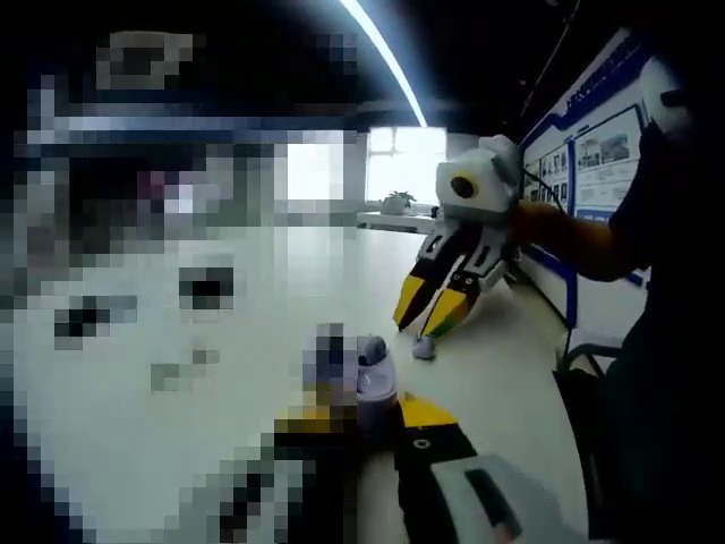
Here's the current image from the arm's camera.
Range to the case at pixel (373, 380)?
around 0.099 m
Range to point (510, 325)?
around 0.208 m
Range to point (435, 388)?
around 0.133 m
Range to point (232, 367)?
around 0.132 m
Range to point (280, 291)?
around 0.260 m
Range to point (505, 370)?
around 0.145 m
